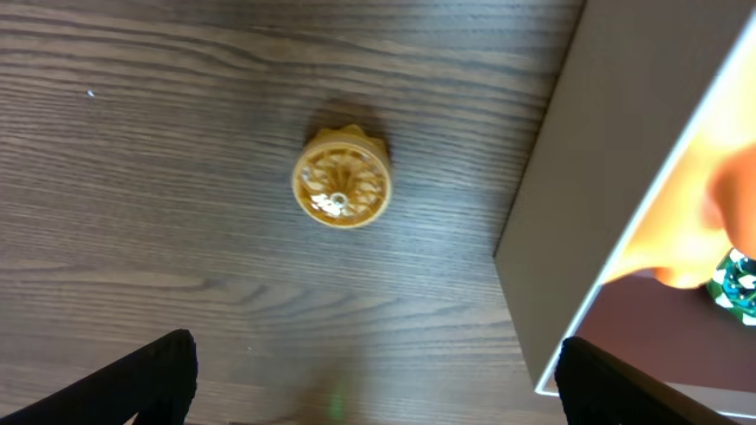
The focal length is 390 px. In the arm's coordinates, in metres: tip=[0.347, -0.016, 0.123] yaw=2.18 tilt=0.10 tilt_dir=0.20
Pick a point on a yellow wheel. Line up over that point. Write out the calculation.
Yellow wheel: pixel (343, 170)
Where the gripper would land: (387, 166)
Gap right in the picture ~ -0.022 m
Gap up in the picture ~ -0.003 m
Picture right, in the arm's axes = (cos(yaw), sin(yaw)) = (cos(2.18), sin(2.18)) = (-0.572, 0.820)
Picture up, in the arm's axes = (-sin(yaw), cos(yaw)) = (-0.820, -0.572)
Move = gap right * picture right + gap up * picture up = -0.022 * (-0.572, 0.820) + (-0.003) * (-0.820, -0.572) = (0.015, -0.016) m
Goal = tip + move = (0.347, -0.016) + (0.015, -0.016) = (0.362, -0.032) m
Distance to move = sqrt(0.015**2 + (-0.016)**2) = 0.022 m
Lined up before moving (within 0.02 m)? 0.022 >= 0.02, so no
